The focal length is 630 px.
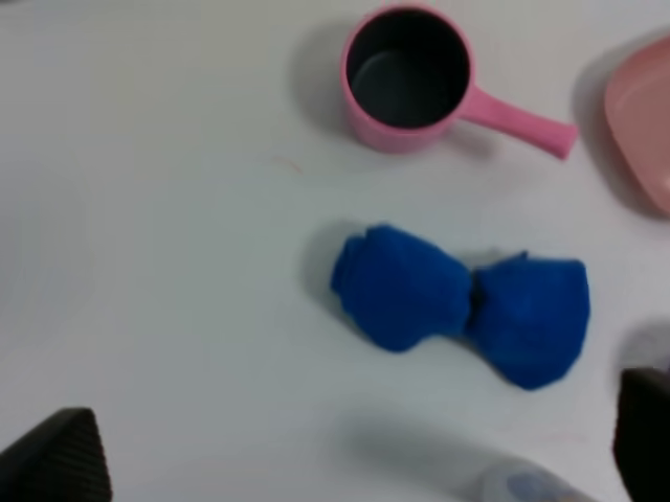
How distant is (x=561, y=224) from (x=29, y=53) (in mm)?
413

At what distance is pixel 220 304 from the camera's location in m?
0.45

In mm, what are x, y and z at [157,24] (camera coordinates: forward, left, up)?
(483, 138, 173)

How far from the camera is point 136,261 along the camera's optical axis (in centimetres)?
45.7

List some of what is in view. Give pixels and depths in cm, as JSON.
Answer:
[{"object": "blue cloth", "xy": [460, 302], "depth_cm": 40.1}, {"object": "pink toy saucepan", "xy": [407, 78], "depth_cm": 45.1}]

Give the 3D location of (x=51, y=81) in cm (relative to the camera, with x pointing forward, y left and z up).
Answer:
(47.5, 21.4, 12.9)

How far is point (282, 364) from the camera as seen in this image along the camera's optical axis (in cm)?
44.9

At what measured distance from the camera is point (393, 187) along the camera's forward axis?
1.532 ft

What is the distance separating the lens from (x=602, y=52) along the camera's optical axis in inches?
19.00

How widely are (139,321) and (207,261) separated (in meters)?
0.06

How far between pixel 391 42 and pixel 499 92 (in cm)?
9.7

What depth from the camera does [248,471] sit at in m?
0.44

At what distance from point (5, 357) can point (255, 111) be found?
0.814 feet

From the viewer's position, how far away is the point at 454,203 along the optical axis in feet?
1.53

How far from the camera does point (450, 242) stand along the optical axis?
46.1 cm
